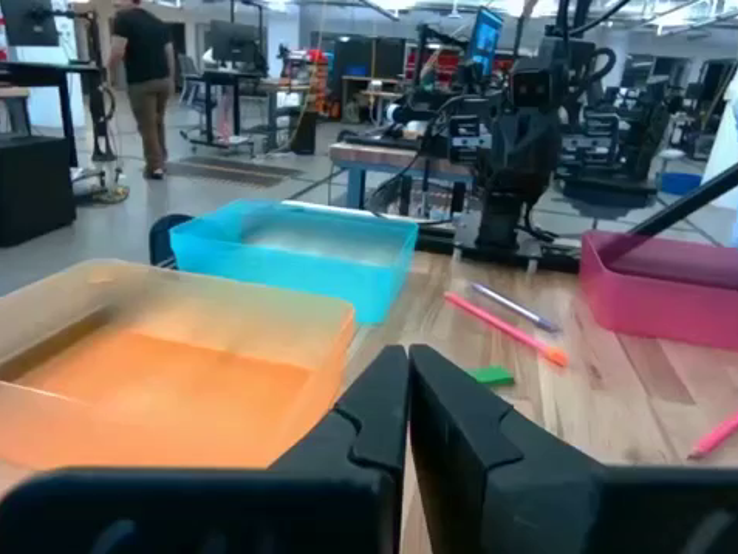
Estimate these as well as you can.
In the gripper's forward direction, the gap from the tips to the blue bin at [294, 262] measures 40.0 cm.
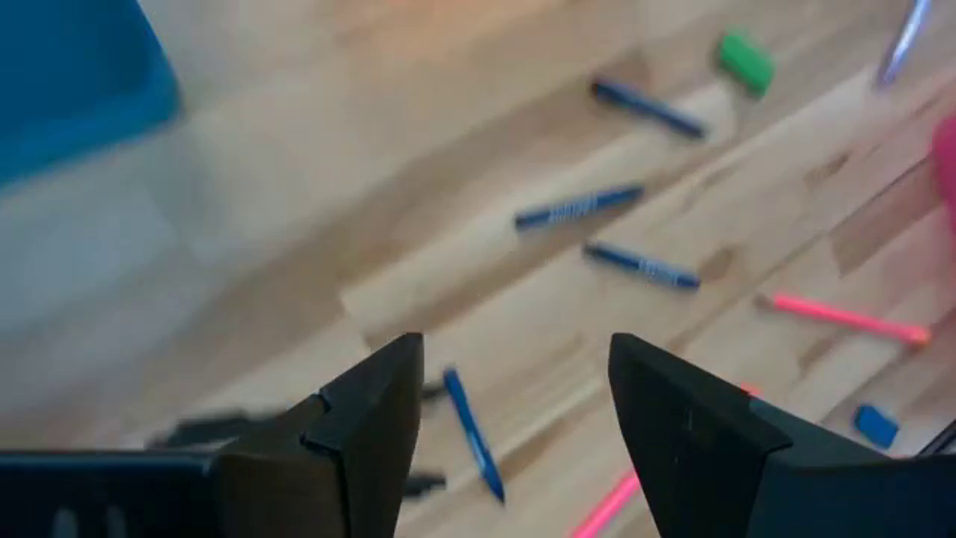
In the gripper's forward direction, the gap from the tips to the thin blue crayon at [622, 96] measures 21.3 cm.
